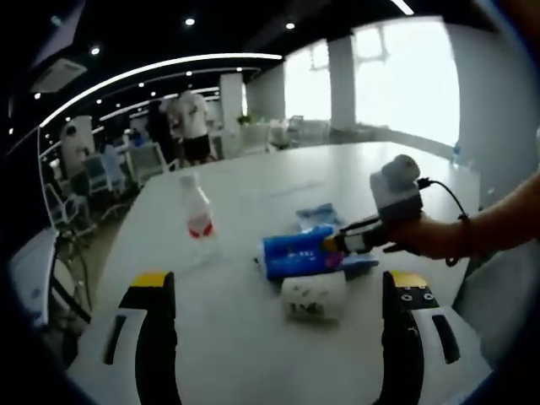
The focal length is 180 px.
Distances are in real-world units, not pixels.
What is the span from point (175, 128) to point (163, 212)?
7.512 ft

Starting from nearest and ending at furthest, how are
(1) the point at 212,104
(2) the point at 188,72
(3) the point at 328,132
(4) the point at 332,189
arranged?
1. (4) the point at 332,189
2. (3) the point at 328,132
3. (2) the point at 188,72
4. (1) the point at 212,104

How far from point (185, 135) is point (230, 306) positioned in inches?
100.11

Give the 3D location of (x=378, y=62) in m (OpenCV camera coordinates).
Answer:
(1.477, -1.960, 1.723)

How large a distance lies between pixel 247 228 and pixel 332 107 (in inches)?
128.25

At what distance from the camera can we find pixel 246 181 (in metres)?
0.704

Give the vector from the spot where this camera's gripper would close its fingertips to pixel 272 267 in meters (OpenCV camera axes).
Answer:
(-0.003, 0.053, 0.129)

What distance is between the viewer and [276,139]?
3.354 m

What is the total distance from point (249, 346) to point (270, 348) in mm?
28

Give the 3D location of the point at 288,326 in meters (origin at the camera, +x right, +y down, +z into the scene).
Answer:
(0.016, 0.177, 0.200)

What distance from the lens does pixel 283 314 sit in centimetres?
21.9

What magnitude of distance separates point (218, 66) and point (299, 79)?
2431 millimetres

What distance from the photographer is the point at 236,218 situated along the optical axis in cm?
46.2

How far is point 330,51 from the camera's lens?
2388 mm

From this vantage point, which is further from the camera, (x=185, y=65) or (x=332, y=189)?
(x=185, y=65)

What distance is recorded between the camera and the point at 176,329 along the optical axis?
0.180 m

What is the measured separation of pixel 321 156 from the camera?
1041mm

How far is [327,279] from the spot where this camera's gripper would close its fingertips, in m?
0.116

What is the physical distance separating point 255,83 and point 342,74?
163.65 inches

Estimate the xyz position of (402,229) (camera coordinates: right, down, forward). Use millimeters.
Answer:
(154, 40, 179)

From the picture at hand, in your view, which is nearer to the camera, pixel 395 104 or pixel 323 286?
pixel 323 286

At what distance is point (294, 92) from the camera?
3834mm

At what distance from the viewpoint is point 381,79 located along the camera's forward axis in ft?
5.972

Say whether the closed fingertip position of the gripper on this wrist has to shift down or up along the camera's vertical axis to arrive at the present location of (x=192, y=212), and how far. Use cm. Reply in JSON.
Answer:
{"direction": "up", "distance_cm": 2.7}

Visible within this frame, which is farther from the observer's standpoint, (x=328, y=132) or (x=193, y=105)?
(x=328, y=132)

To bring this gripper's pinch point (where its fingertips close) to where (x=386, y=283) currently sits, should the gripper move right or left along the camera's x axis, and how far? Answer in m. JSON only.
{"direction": "right", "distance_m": 0.073}

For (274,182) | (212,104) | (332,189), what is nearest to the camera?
(332,189)
